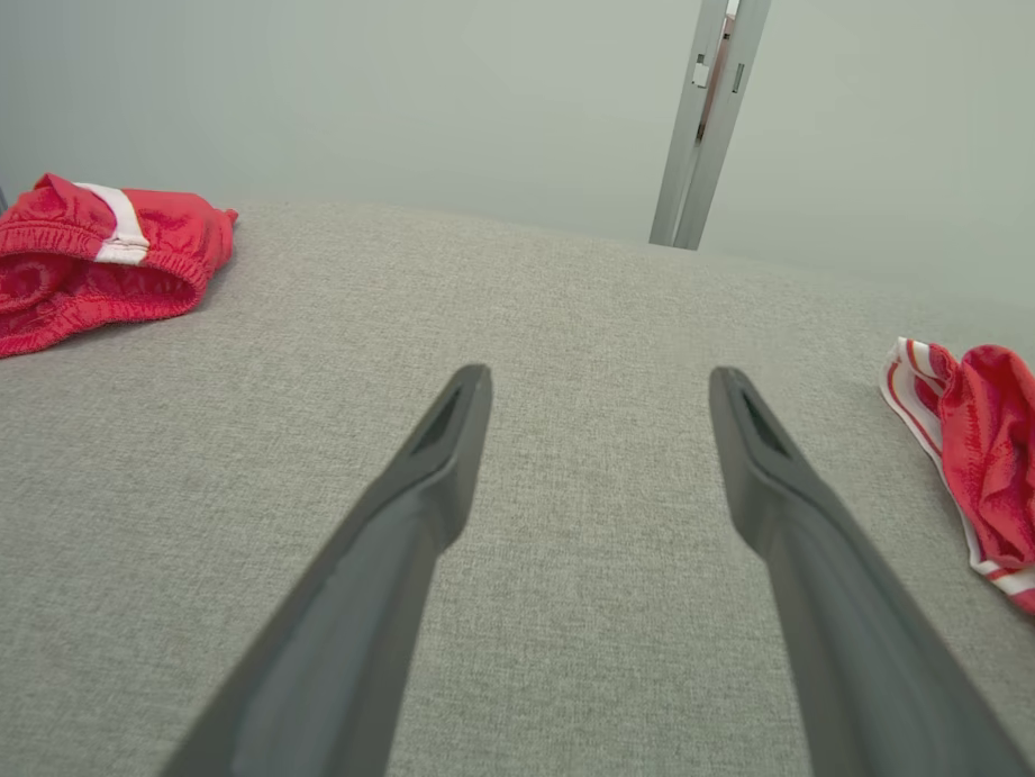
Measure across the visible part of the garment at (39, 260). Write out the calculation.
Real size ≈ 7.7 cm
Opposite edges: (23, 194), (60, 340)
Apparent size = sqrt((60 - 23)^2 + (340 - 194)^2) = 151 px
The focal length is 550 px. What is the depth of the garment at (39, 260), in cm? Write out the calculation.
Distance from the camera = focal length * real size / apparent size = 550 * 7.7 / 151 = 28.0 cm
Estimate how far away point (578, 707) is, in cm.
18.0
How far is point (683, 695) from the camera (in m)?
0.187
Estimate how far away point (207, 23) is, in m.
0.672
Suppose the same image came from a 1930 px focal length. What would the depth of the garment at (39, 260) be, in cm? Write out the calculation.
Distance from the camera = focal length * real size / apparent size = 1930 * 7.7 / 151 = 98.4 cm
